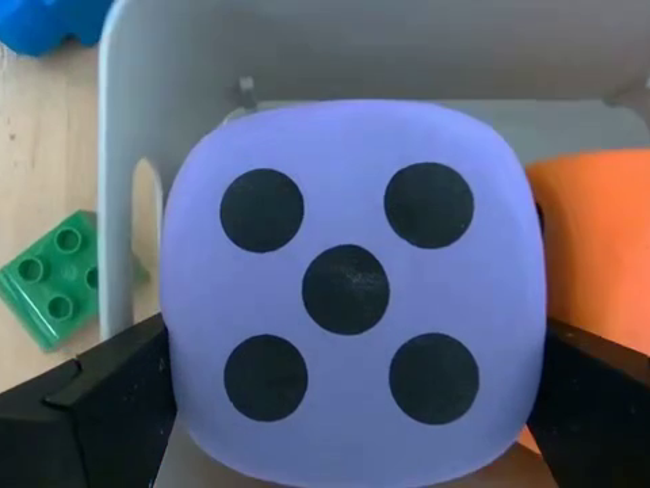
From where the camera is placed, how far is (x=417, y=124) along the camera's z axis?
0.276 ft

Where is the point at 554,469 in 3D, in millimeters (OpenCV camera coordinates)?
(44, 44, 86)

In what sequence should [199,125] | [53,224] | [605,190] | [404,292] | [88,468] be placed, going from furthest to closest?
1. [53,224]
2. [199,125]
3. [605,190]
4. [404,292]
5. [88,468]

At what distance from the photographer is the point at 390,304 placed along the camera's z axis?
8.2 cm

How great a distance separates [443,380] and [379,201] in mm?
35

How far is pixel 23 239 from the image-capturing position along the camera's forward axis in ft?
0.522

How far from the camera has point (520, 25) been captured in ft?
0.408

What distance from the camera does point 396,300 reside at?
0.082 m

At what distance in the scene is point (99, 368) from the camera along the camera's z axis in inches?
2.67

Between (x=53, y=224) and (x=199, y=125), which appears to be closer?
(x=199, y=125)

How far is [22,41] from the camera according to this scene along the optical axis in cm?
14.1

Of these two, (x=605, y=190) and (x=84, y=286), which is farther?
(x=84, y=286)

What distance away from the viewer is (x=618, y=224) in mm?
101

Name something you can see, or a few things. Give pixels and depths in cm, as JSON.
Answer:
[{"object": "purple foam die", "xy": [350, 288], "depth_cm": 8.2}, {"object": "orange foam die", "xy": [643, 271], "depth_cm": 9.7}]

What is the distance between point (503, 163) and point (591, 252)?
37 mm

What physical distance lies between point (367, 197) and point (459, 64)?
88mm

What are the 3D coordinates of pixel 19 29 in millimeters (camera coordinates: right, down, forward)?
(-101, -71, 137)

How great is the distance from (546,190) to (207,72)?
9.9cm
